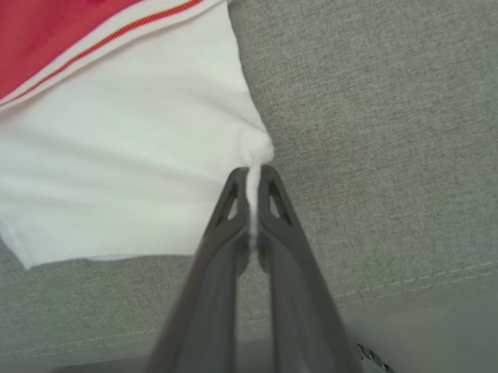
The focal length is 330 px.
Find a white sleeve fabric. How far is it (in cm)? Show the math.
Position in the image: (90, 171)
Edge pixels: (74, 73), (165, 254)
Span in pixels = √((165 - 74)² + (254 - 73)²) = 203 px
Physical span ≈ 8.9 cm
Distance from the camera = focal length × physical span / span in pixels = 330 × 8.9 / 203 = 14.5 cm
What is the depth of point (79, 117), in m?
0.142
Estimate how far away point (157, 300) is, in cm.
15.1
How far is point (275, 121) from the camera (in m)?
0.140
